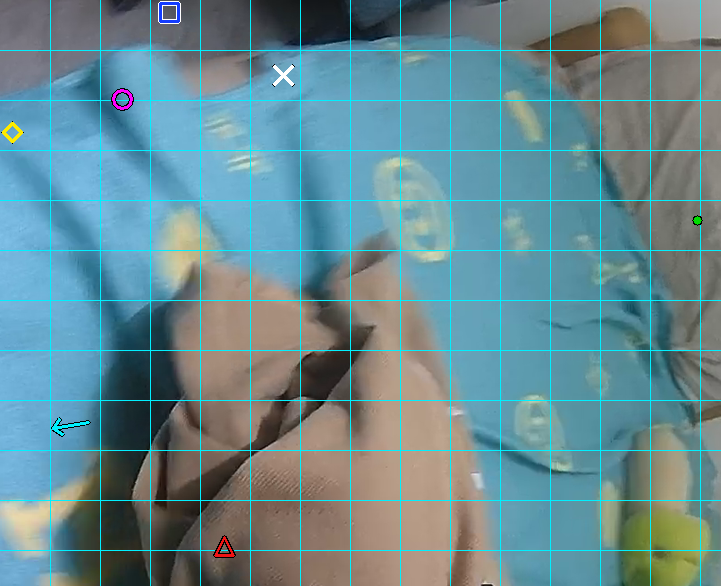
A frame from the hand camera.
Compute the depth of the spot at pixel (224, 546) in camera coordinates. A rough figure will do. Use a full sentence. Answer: Looking through the camera, the spot at pixel (224, 546) is about 118 mm away.
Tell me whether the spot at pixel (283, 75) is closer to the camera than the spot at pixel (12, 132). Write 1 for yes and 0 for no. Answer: 0
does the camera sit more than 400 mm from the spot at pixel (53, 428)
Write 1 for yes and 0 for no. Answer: 0
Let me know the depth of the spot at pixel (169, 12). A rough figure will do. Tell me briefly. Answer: The depth of the spot at pixel (169, 12) is 956 mm.
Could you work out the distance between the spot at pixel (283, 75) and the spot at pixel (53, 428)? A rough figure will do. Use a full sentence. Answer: The 3D distance between the spot at pixel (283, 75) and the spot at pixel (53, 428) comes to 248 mm.
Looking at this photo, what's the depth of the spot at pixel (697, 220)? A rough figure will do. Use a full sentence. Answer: Measured from the camera, the spot at pixel (697, 220) is 1036 mm away.
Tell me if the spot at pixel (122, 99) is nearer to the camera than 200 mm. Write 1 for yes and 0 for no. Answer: 0
